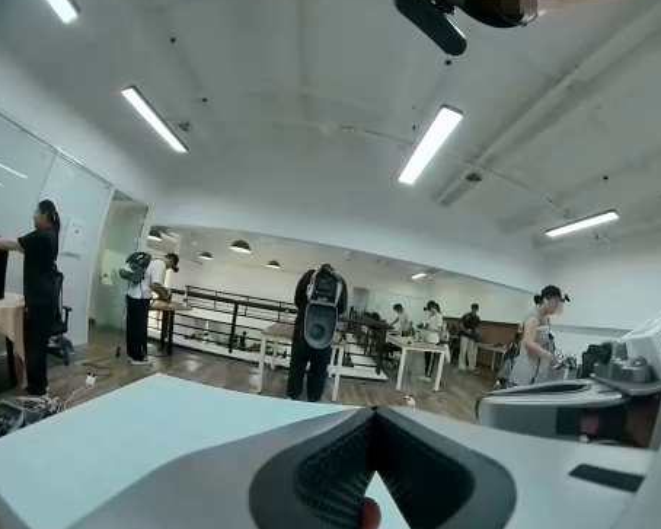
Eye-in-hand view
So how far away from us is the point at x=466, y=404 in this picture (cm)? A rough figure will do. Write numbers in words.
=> Two hundred twenty-two centimetres.
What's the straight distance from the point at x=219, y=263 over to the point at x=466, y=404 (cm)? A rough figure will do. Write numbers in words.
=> Five hundred nineteen centimetres.
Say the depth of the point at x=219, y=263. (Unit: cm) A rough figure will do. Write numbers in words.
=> Four hundred sixty-two centimetres.
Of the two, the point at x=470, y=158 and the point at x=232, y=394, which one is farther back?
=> The point at x=470, y=158.
